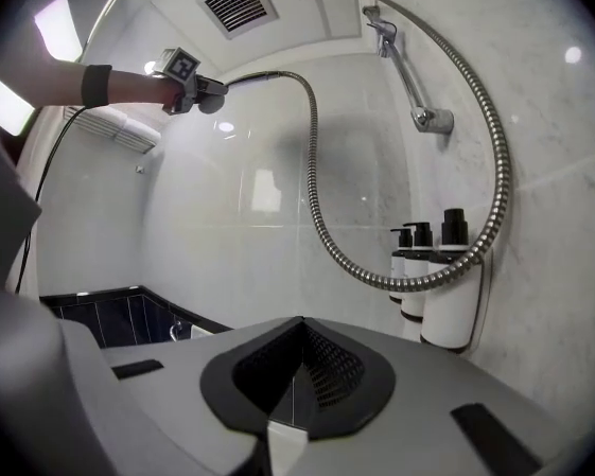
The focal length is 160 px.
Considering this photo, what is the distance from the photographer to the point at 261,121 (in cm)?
57.3

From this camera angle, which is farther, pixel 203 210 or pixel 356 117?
pixel 203 210

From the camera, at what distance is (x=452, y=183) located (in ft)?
0.618

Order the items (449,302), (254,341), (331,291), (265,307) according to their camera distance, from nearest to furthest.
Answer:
(254,341) < (449,302) < (331,291) < (265,307)

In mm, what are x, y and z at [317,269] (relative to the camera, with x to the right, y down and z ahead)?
(60, 96, 474)

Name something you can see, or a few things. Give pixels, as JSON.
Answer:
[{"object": "bottles", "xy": [451, 312]}]

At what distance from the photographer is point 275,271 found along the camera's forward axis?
0.518 metres

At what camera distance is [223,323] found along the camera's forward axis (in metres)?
0.589

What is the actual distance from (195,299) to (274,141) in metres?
0.751

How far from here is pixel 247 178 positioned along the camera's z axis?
0.573m

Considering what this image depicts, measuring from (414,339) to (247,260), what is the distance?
1.816 feet

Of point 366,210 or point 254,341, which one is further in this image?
point 366,210

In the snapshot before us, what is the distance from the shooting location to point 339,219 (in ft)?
1.503

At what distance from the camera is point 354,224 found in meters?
0.444

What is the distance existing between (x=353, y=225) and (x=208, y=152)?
2.408 feet

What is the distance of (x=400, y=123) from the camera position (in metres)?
0.396

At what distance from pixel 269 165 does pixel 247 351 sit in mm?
578

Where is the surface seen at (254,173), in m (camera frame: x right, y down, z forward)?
(-0.163, -0.240, 0.565)
